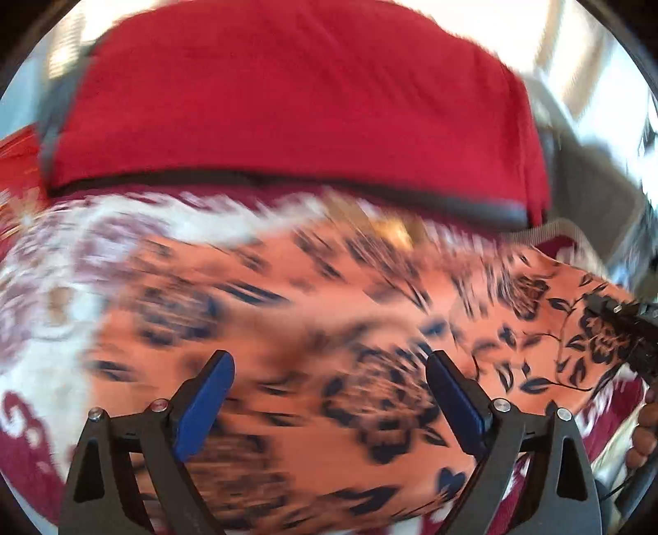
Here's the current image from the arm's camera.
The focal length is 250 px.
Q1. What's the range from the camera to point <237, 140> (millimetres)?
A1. 355 mm

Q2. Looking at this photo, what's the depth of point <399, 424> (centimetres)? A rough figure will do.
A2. 12 cm

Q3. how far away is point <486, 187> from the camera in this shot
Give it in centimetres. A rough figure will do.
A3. 43 cm

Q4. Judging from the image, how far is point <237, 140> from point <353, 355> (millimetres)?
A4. 384 mm

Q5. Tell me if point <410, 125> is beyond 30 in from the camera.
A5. No

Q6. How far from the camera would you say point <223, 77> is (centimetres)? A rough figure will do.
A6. 31 cm

